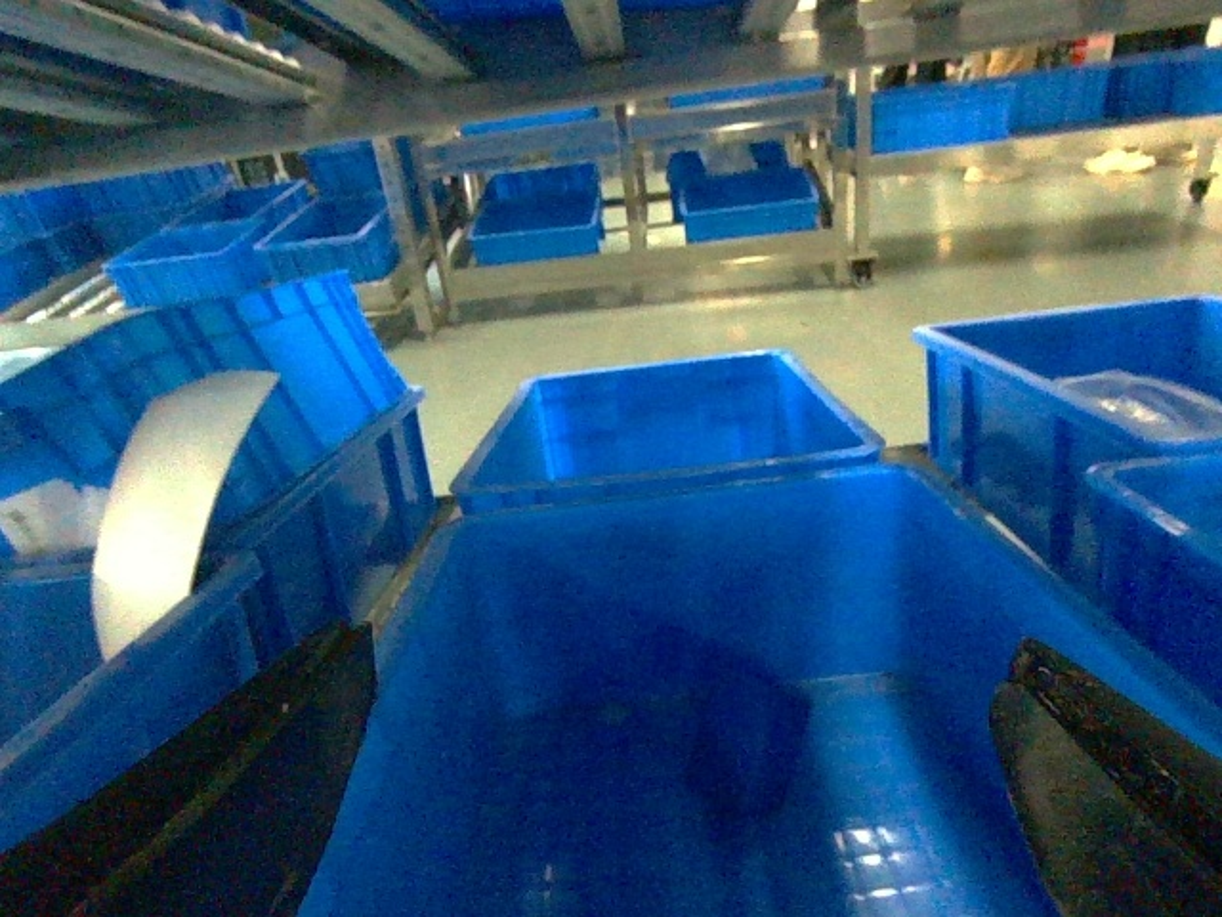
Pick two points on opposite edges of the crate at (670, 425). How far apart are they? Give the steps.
Physical size ~ 32.1 cm
Edge pixels: (477, 449), (843, 405)
Size in pixels = sqrt((843 - 477)**2 + (449 - 405)**2) = 369 px
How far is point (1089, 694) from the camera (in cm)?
8.6
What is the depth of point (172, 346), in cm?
57.1
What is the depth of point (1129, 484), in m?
0.468
